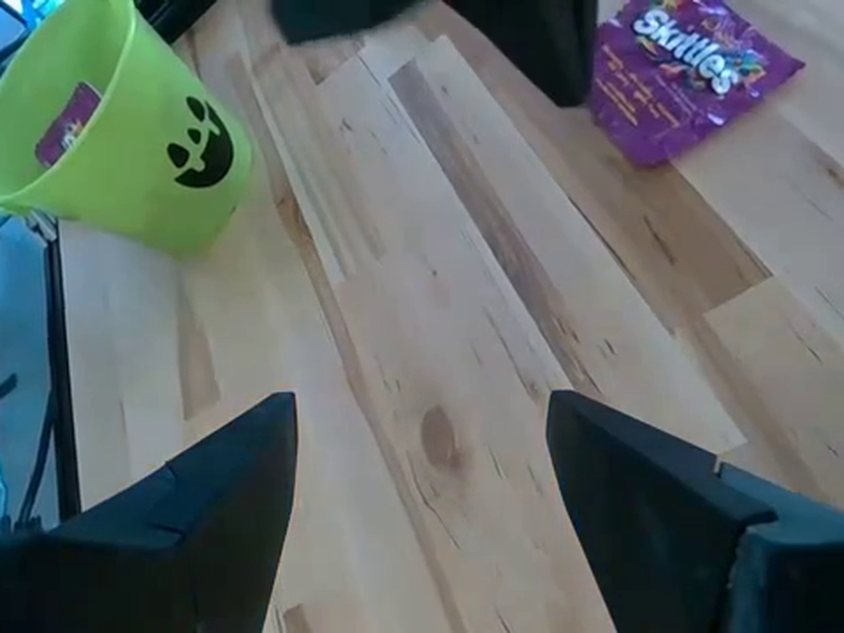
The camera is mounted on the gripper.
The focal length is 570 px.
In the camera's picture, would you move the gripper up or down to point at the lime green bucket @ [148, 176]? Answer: up
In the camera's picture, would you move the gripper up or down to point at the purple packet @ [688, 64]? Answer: up
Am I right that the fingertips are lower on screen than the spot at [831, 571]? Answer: no
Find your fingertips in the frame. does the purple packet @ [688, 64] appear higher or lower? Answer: higher
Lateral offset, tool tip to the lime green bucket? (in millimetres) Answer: left: 148
